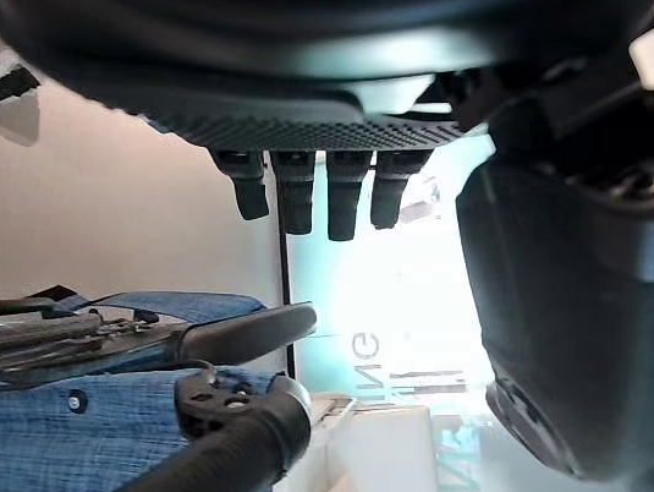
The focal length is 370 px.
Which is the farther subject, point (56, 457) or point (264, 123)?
point (56, 457)

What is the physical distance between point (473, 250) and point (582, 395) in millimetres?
31

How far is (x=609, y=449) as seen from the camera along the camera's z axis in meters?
0.061

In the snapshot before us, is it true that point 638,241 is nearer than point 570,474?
Yes

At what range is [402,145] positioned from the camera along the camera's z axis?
0.091 m

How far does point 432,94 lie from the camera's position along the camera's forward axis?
64 mm

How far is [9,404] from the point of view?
0.177 meters

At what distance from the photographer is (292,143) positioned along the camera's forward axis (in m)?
0.086

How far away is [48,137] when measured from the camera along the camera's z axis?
81.4 cm

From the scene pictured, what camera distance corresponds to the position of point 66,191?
0.828 m

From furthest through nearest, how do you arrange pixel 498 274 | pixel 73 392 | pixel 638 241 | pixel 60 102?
pixel 60 102 > pixel 73 392 > pixel 498 274 > pixel 638 241

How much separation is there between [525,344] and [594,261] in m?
0.023

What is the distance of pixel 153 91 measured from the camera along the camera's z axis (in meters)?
0.057

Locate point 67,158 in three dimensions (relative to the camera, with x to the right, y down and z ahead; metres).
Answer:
(-0.570, -0.190, 0.841)

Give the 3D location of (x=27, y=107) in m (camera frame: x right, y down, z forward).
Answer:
(-0.612, -0.281, 0.787)

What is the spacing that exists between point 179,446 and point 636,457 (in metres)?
0.154

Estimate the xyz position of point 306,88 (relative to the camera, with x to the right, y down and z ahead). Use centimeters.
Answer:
(-0.3, -2.4, 6.0)

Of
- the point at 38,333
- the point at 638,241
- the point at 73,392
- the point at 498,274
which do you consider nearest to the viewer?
the point at 638,241

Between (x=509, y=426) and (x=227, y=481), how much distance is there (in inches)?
2.47

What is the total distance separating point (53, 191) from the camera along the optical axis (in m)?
0.806

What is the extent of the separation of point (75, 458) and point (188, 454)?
0.134 meters

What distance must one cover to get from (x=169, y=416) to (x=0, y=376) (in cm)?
11.5
